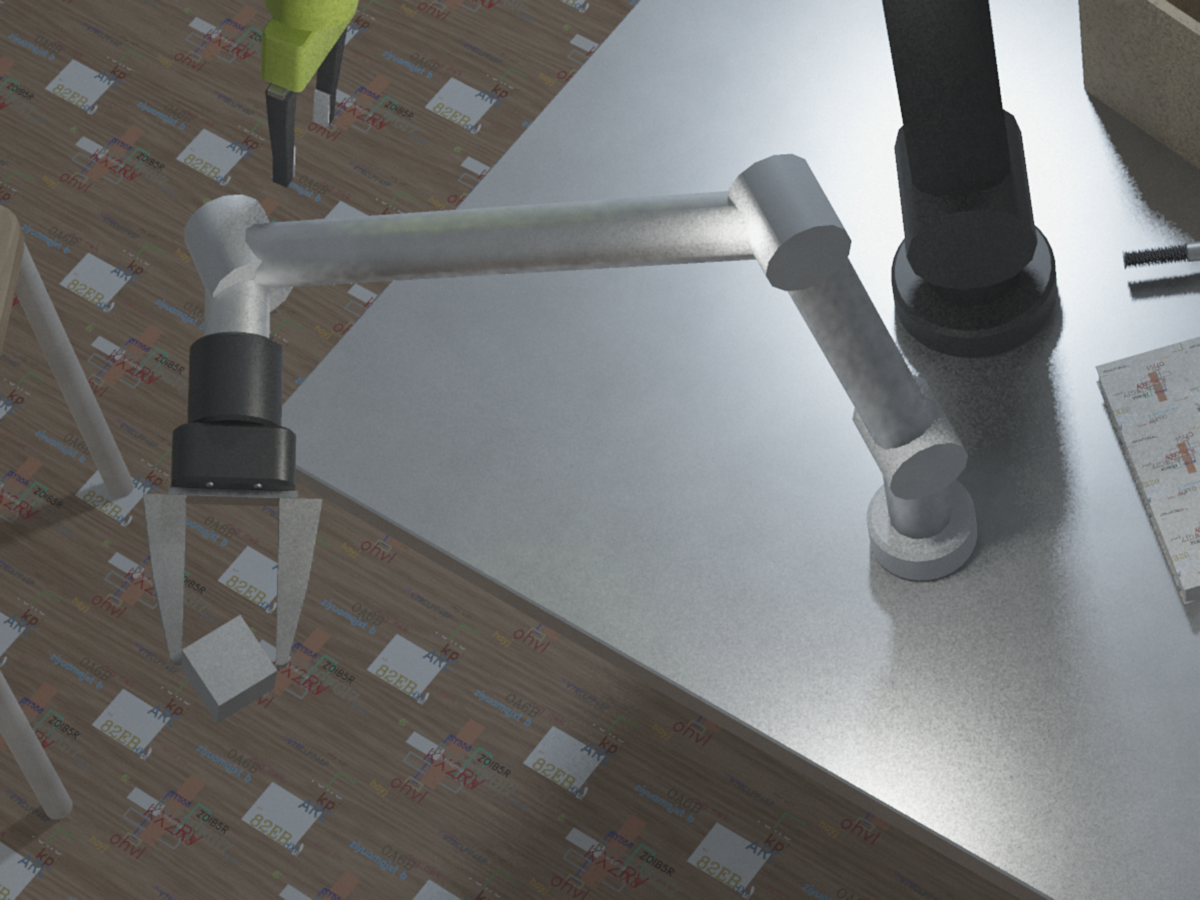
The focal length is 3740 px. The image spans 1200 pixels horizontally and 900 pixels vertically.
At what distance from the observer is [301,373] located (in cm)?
398.4

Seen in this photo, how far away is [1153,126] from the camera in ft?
9.920

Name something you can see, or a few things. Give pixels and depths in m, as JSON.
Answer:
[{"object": "block", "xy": [228, 669], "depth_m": 2.609}]

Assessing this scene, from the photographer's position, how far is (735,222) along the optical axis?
2.485 meters

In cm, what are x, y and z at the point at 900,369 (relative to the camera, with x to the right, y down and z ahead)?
(21.2, -5.7, 264.3)

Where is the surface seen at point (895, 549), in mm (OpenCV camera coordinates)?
(222, 75, 2812)

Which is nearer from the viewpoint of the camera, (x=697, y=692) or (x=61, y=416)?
(x=697, y=692)

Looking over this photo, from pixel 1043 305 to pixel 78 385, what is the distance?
1210 mm

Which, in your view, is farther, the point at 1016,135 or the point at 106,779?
the point at 106,779

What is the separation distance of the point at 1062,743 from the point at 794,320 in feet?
1.452

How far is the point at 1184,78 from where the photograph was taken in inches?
115.45

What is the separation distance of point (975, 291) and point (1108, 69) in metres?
0.244

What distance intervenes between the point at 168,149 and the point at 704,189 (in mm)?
1254

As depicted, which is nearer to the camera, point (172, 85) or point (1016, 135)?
point (1016, 135)

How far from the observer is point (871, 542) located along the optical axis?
2.838 m

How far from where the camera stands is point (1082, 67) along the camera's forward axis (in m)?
3.051

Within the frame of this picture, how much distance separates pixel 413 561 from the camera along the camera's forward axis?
3.829 m

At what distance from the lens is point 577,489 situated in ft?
9.602
